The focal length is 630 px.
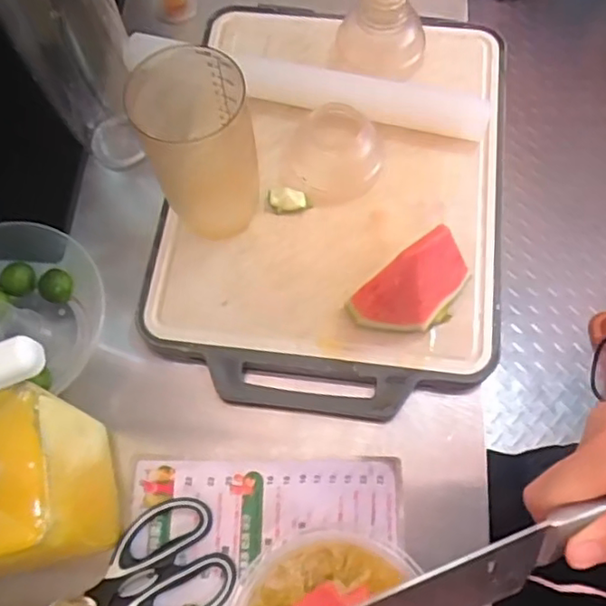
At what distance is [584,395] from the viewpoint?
1291 mm

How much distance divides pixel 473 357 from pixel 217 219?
0.242 metres

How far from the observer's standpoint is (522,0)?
67.79 inches

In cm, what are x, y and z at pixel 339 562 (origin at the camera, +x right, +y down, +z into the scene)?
(2.2, 15.4, 37.2)

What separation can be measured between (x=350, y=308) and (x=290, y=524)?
17.8 cm

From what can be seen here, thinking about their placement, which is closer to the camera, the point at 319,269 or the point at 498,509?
the point at 319,269

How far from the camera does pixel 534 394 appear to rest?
4.249 ft

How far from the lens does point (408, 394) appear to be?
1.674 feet

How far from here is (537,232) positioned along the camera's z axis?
4.759ft

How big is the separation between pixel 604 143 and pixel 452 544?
1403 mm

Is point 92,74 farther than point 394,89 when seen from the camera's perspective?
No

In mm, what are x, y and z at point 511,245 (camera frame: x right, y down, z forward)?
(477, -131, 1435)

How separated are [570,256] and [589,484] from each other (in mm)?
1269

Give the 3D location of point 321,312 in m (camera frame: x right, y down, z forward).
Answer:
(0.016, 0.008, 0.534)

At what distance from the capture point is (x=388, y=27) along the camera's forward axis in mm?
571

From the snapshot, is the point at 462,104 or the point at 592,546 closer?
the point at 592,546

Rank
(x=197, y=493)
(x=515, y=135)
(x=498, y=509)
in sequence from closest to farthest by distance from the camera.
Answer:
1. (x=197, y=493)
2. (x=498, y=509)
3. (x=515, y=135)

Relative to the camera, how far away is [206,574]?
18.70 inches

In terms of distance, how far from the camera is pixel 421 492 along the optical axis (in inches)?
19.45

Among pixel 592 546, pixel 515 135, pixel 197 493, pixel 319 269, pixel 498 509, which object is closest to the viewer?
pixel 592 546

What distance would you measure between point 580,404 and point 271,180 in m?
0.980

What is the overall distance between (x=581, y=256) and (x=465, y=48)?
0.935 meters

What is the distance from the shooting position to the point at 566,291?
139.4 cm
